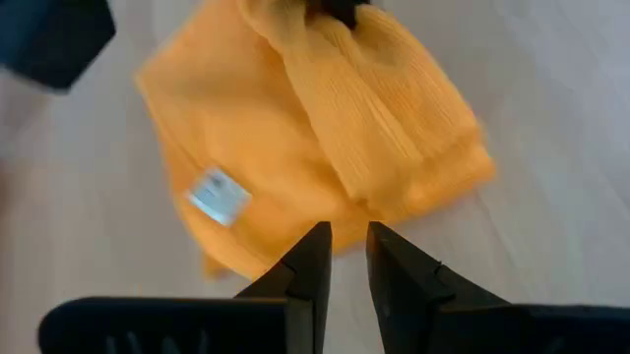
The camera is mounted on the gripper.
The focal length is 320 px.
### is the small white tag farther than 0.05 meters from the gripper fingertips, measured straight-line?
yes

### What horizontal direction in the frame should the towel at (294,138) be shifted so that it lines up with the gripper?
right

### Can you tell me whether the gripper should move up or down in the image to get away from the towel at (294,138)?
down

### Determine whether a 0.031 meters forward translation of the gripper leaves the fingertips short of the point level with the towel at (294,138).
yes

